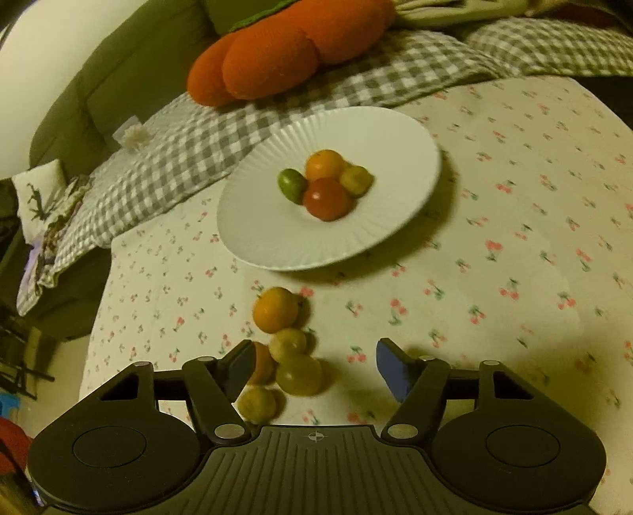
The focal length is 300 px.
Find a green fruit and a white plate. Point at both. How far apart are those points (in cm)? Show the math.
Green fruit: pixel (293, 185), depth ≈ 27.3 cm
White plate: pixel (267, 231), depth ≈ 26.3 cm
Gap in the image plane ≈ 5.2 cm
Depth gap = 27.3 - 26.3 = 1.0 cm
Total distance = sqrt(gap in the image plane^2 + depth gap^2) = sqrt(5.2^2 + 1.0^2) = 5.3 cm
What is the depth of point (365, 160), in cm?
27.8
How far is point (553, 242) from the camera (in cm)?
16.8
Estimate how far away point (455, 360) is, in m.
0.17
